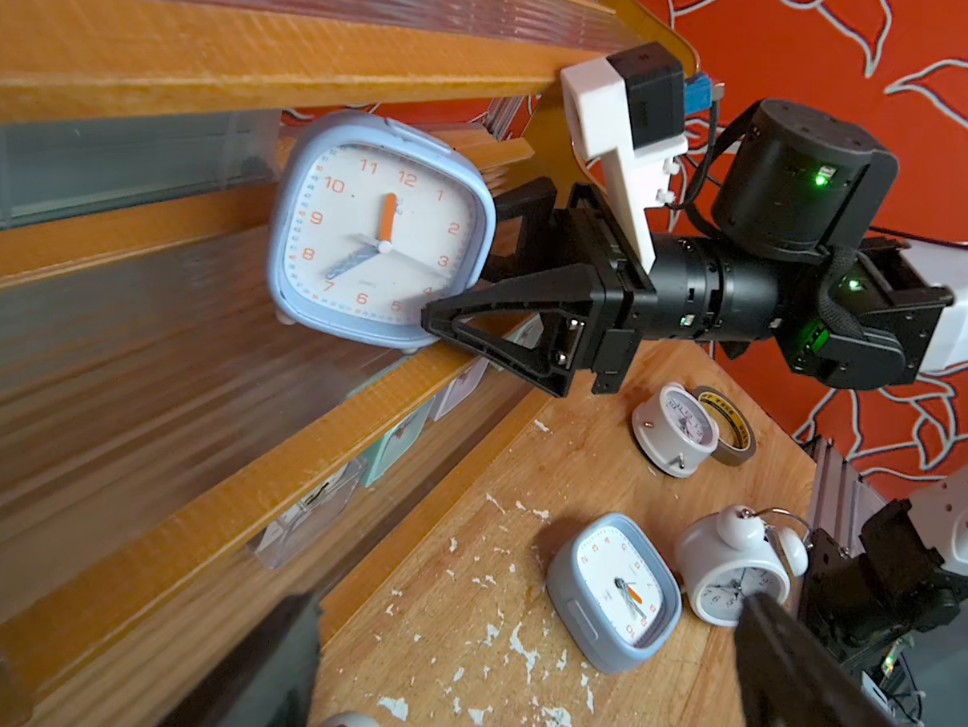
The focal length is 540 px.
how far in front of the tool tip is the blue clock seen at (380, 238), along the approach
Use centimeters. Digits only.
16.5
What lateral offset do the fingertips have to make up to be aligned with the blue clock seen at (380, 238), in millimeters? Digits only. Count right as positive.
-62
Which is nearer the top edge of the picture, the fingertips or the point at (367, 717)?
the fingertips
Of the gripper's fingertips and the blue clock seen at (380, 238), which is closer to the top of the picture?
the blue clock seen at (380, 238)
